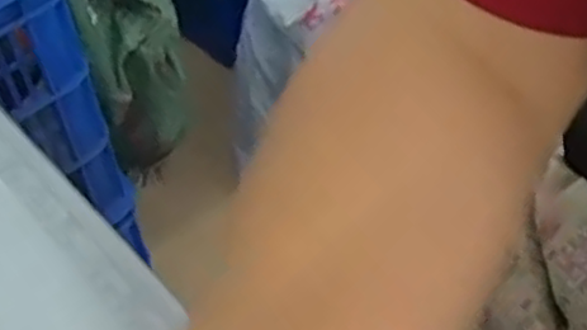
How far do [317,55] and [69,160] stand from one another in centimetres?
59.3

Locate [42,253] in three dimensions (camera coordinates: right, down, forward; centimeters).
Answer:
(-9.9, 3.5, 34.0)

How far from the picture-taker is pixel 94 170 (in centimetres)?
86.5

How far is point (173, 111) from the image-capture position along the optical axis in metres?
0.98

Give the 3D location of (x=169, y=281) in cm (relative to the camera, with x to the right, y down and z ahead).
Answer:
(-17.1, 15.9, 118.5)

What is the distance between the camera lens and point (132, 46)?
87.4 cm

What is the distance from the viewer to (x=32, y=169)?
375mm

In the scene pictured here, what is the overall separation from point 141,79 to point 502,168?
691mm

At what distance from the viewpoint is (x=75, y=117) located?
0.81 metres

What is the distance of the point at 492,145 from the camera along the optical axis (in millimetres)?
260

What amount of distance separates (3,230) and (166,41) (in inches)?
23.05

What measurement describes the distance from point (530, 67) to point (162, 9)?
2.262 feet

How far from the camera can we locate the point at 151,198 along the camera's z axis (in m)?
1.14

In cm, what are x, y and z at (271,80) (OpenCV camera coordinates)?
(-2.9, -11.4, 116.2)

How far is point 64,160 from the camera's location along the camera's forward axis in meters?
0.83

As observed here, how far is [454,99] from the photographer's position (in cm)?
25.4

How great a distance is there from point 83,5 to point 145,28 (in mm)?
66
